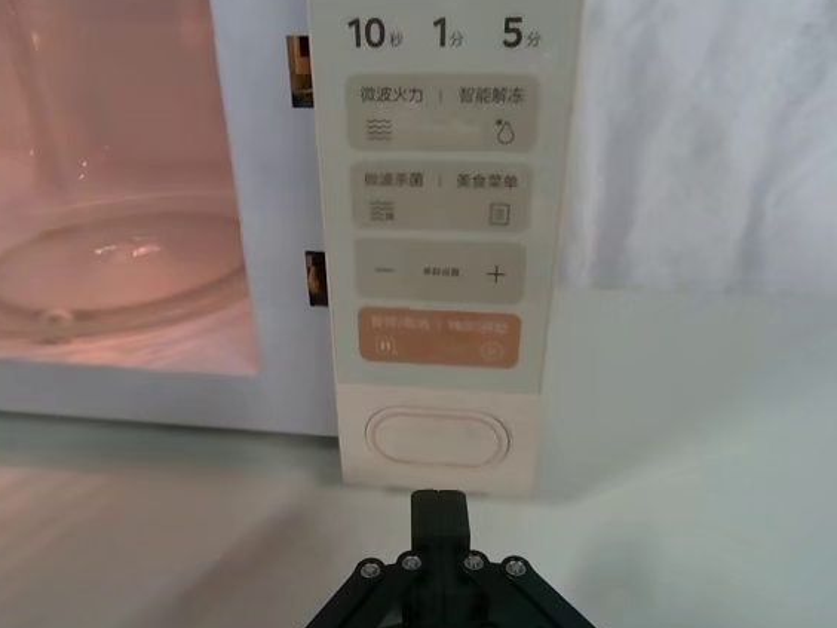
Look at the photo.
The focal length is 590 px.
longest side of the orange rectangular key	6 cm
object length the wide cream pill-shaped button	6 cm
